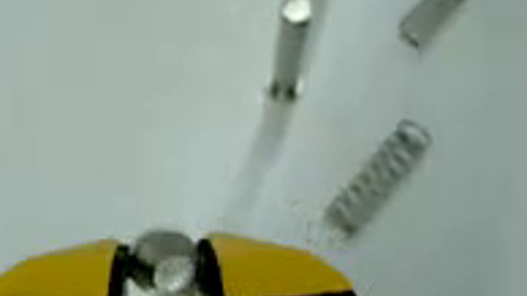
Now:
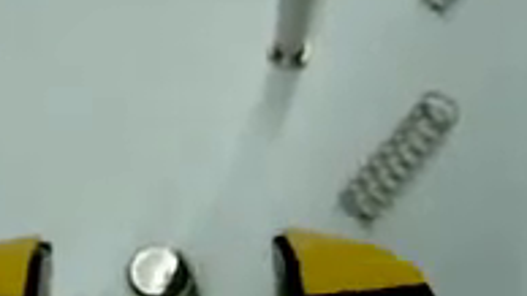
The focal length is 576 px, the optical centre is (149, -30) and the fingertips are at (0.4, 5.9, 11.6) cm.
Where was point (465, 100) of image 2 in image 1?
[437, 128]
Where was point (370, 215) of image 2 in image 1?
[354, 229]
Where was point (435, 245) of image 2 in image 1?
[410, 254]
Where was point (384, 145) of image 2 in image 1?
[366, 167]
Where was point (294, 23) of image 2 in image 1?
[289, 63]
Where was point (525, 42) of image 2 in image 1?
[494, 74]
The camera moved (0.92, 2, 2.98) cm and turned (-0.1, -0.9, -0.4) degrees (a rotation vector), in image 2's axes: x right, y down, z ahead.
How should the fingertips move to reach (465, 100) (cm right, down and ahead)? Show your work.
Match in image 1: (437, 128)
Lens distortion: too large to triangulate
Depth by eye ~ 19.2 cm
Right of the camera ~ 12.1 cm
Down from the camera ~ 5.0 cm
From the fingertips = (right, down, depth) - fingertips = (12.1, 5.0, 19.2) - (0.4, 5.9, 11.6) = (11.7, -0.9, 7.6) cm
Between the fingers? no
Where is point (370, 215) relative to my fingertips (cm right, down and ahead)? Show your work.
Match in image 1: (354, 229)
Lens distortion: too large to triangulate
Depth by eye ~ 16.4 cm
Right of the camera ~ 7.1 cm
Down from the camera ~ 7.9 cm
From the fingertips = (right, down, depth) - fingertips = (7.1, 7.9, 16.4) - (0.4, 5.9, 11.6) = (6.7, 2.0, 4.8) cm
Between the fingers? no
